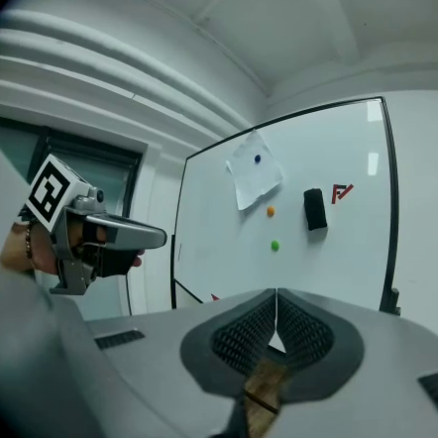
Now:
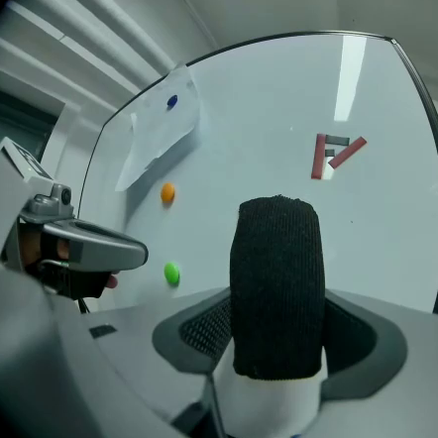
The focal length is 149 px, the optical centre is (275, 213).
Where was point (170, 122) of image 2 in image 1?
[262, 172]
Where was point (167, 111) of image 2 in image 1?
[256, 164]
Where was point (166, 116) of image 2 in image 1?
[257, 167]
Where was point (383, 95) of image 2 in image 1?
[365, 157]
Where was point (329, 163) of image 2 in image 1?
[338, 197]
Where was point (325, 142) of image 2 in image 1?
[337, 188]
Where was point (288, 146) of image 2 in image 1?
[323, 190]
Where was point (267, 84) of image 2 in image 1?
[310, 155]
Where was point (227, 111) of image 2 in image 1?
[294, 171]
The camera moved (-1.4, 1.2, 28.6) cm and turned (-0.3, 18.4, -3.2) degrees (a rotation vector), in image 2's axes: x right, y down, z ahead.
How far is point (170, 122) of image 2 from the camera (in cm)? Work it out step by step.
Match in image 1: (262, 172)
Lens distortion: too large to triangulate
Depth by eye ≈ 22.9 cm
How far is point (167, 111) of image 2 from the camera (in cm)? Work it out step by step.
Match in image 1: (256, 164)
Lens distortion: too large to triangulate
Depth by eye ≈ 24.4 cm
